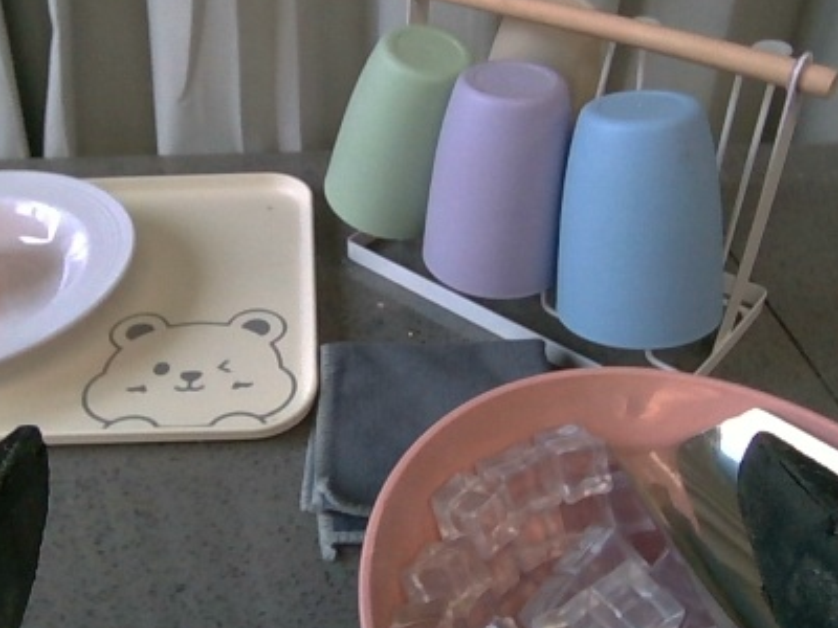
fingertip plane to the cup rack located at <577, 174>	27.6 centimetres
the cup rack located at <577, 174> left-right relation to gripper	right
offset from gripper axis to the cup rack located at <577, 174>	10.6 centimetres right / 8.4 centimetres down
